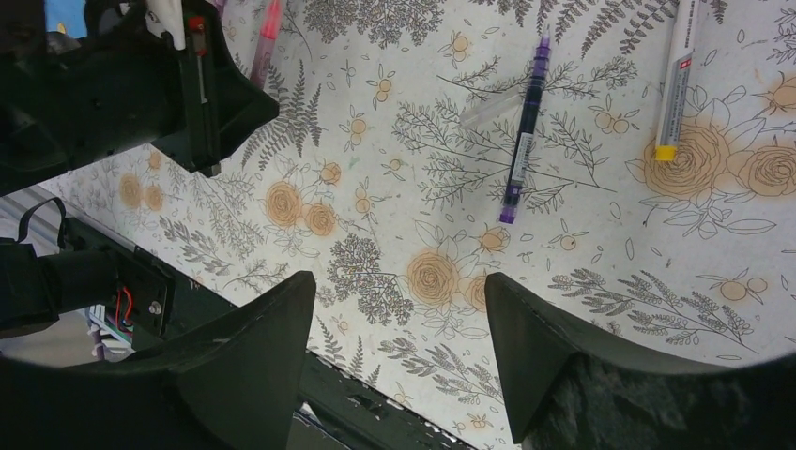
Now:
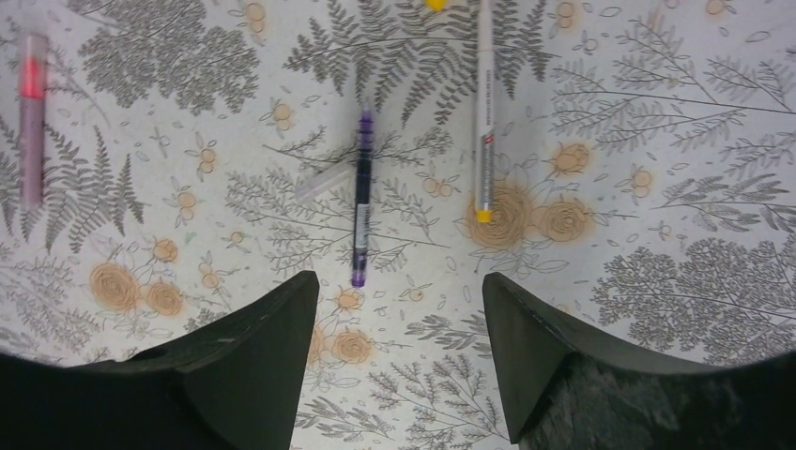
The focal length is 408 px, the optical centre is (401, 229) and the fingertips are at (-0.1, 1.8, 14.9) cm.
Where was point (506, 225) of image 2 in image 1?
[692, 170]
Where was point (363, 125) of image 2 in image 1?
[540, 51]
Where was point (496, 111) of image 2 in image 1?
[697, 34]
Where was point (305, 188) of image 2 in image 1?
[467, 114]
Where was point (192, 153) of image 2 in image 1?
[372, 83]
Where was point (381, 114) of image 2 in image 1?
[560, 44]
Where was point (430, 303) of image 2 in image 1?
[583, 254]
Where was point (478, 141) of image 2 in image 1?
[670, 69]
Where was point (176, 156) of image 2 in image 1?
[358, 85]
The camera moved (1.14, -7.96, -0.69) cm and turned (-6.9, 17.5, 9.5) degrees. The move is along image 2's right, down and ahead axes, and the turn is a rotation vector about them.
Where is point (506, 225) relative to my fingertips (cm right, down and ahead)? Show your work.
In image 1: (692, 170)
Lens distortion: small
With the camera's turn undone = (692, 170) rotated by (6.9, -17.5, -9.5) degrees = (524, 98)
Disparity in y = 98 - 225 = -127 px
Pixels from centre = 98 - 229 = -131 px
Depth = (focal length * move down - pixels from centre * move ahead) / disparity = (408 * (-7.96) - (-131) * (-0.69)) / (-127) = (-3247.68 - 90.39) / (-127) = -3338.07 / (-127) = 26.3 cm
Right of the camera = (x - centre x) * depth / focal length = (506 - 401) * 26.3 / 408 = 6.8 cm
Down from the camera = (y - centre y) * depth / focal length = (225 - 229) * 26.3 / 408 = -0.3 cm
Offset = (right, down, depth) - fingertips = (6.8, -0.3, 26.3) - (-0.1, 1.8, 14.9) = (6.9, -2.1, 11.4) cm
Is that point where the fingertips would close? no
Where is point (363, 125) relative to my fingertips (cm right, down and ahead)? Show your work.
In image 1: (540, 51)
Lens distortion: small
With the camera's turn undone = (540, 51) rotated by (6.9, -17.5, -9.5) degrees = (380, -12)
Disparity in y = -12 - 125 = -137 px
Pixels from centre = -12 - 229 = -241 px
Depth = (focal length * move down - pixels from centre * move ahead) / disparity = (408 * (-7.96) - (-241) * (-0.69)) / (-137) = (-3247.68 - 166.29) / (-137) = -3413.97 / (-137) = 24.9 cm
Right of the camera = (x - centre x) * depth / focal length = (363 - 401) * 24.9 / 408 = -2.3 cm
Down from the camera = (y - centre y) * depth / focal length = (125 - 229) * 24.9 / 408 = -6.3 cm
Offset = (right, down, depth) - fingertips = (-2.3, -6.3, 24.9) - (-0.1, 1.8, 14.9) = (-2.2, -8.1, 10.0) cm
Is that point where the fingertips would close? no
